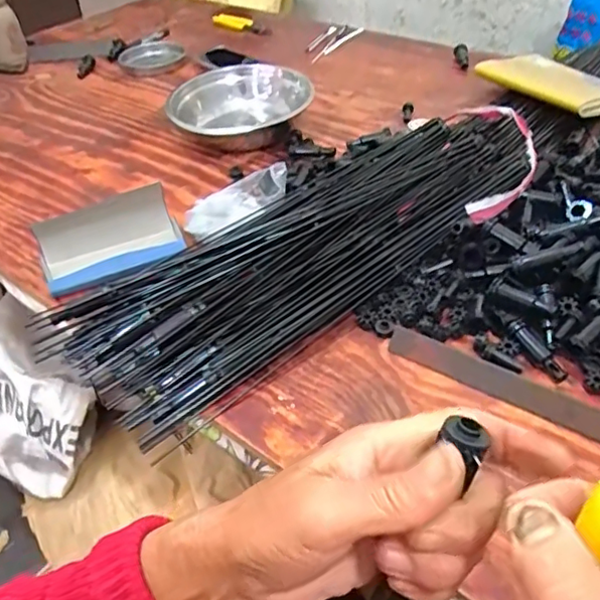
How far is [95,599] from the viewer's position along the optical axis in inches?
10.60

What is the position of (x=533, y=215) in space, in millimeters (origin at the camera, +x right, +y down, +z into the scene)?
(268, -97, 662)

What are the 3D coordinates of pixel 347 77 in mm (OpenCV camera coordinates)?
(88, -410, 1059)

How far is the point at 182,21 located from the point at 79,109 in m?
0.45

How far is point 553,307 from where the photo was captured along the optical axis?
1.812 ft

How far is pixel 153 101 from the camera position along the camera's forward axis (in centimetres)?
108.7

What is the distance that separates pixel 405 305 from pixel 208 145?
1.437ft

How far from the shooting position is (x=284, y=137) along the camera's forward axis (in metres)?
0.87

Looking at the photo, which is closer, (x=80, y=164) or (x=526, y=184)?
(x=526, y=184)

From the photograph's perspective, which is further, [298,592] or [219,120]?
[219,120]

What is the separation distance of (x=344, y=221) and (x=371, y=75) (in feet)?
1.69

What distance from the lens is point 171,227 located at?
0.75 meters

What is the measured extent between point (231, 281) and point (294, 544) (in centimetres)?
39.8

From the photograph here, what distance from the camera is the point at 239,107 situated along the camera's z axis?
0.96 metres

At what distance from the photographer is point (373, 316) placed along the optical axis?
23.20 inches

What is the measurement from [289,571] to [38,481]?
1.00m

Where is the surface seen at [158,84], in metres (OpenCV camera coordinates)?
(-0.276, -0.422, 1.125)

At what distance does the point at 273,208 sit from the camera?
68.8 cm

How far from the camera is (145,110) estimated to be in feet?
3.38

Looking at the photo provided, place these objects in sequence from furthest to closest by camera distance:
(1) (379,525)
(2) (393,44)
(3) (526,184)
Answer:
(2) (393,44), (3) (526,184), (1) (379,525)

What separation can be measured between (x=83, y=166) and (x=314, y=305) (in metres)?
0.53

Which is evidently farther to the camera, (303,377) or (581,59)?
(581,59)

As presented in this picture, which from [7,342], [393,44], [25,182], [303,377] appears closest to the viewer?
[303,377]
